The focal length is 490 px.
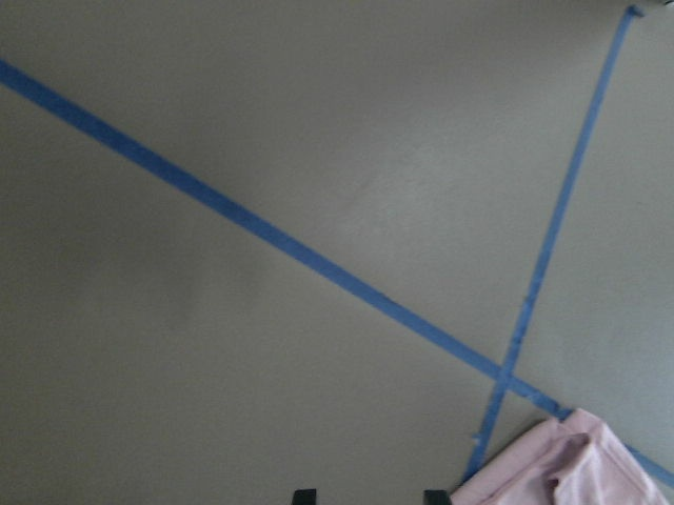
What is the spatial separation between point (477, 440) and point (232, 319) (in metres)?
0.175

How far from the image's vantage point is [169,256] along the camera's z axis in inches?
9.55

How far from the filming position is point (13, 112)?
0.221 meters

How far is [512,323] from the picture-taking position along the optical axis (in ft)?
1.082

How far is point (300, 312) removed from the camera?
0.882ft

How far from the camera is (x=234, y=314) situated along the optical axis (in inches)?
9.99

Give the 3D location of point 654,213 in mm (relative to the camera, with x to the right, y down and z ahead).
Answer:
(261, -35, 402)

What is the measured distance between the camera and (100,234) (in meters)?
0.231

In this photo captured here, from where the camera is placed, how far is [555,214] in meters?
0.355

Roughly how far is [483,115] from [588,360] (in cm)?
19.2

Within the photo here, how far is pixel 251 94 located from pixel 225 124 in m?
0.024

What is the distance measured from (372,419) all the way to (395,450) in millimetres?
24

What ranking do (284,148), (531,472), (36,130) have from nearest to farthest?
1. (36,130)
2. (284,148)
3. (531,472)

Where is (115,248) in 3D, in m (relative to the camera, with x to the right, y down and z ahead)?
(-0.106, -0.003, 0.233)

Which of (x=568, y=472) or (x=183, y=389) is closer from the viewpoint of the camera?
(x=183, y=389)

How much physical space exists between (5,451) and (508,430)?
27.8 centimetres

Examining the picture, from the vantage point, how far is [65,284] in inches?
8.78

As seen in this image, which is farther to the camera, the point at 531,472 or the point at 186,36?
the point at 531,472

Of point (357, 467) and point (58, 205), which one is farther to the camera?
point (357, 467)

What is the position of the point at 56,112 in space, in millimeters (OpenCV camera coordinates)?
(-132, -67, 228)

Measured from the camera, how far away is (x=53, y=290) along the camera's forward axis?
22.1cm

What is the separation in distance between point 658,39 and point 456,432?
1.274 ft

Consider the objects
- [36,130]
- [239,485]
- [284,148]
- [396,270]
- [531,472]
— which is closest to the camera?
[36,130]
